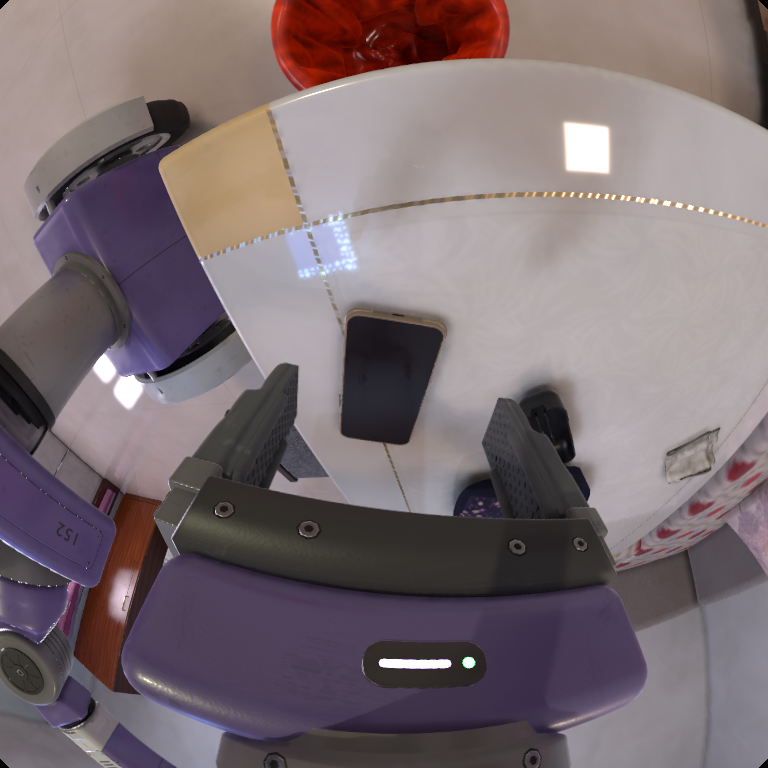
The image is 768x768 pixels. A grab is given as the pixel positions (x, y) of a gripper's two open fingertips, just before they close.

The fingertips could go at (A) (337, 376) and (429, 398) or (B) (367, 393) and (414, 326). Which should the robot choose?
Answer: A

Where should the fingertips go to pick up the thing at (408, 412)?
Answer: [[336, 378], [431, 392]]

